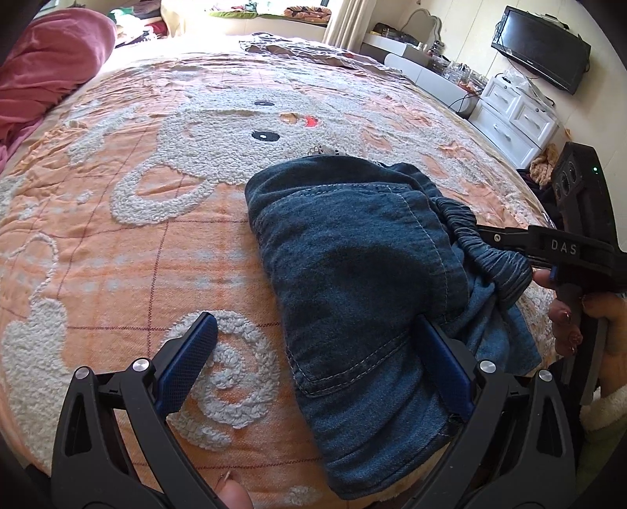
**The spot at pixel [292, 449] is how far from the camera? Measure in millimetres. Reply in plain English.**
Estimated at 86 millimetres.

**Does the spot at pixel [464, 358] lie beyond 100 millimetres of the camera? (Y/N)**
N.

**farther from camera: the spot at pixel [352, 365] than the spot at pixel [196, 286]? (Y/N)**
N.

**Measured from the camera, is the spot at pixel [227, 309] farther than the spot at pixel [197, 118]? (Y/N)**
N.

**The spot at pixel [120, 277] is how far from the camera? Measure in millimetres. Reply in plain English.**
It's 112 millimetres away.

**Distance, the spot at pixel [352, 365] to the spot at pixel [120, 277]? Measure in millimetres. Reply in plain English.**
The distance is about 139 millimetres.

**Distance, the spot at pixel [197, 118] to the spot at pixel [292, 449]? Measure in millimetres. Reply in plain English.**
Roughly 327 millimetres.

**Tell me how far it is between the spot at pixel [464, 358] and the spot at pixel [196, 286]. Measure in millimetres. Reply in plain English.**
Approximately 134 millimetres.

